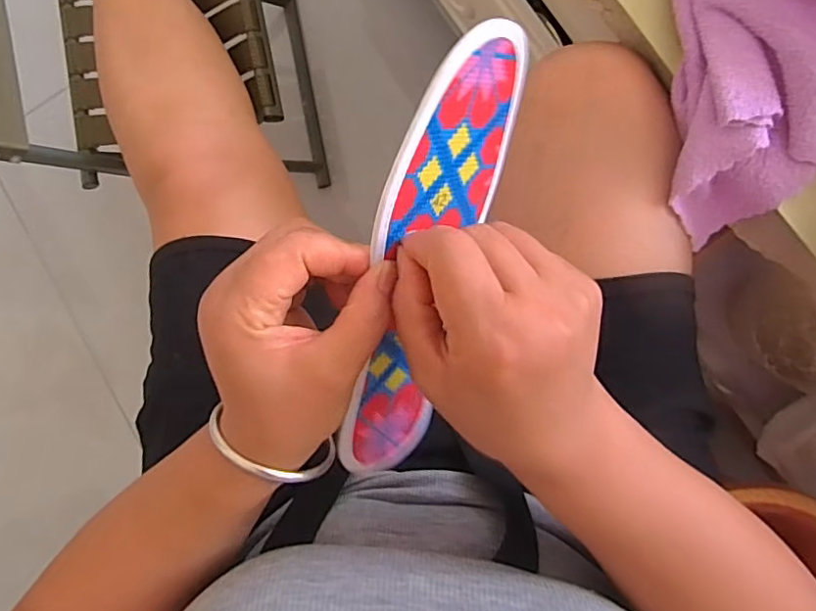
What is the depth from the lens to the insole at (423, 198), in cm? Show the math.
Opposite edges: (489, 20), (357, 473)
Actual span across the view ≈ 24.3 cm
Apparent span = √((489 - 357)² + (473 - 20)²) = 472 px
Focal length ≈ 560 px
Depth = focal length · actual span / apparent span = 560 · 24.3 / 472 = 28.8 cm
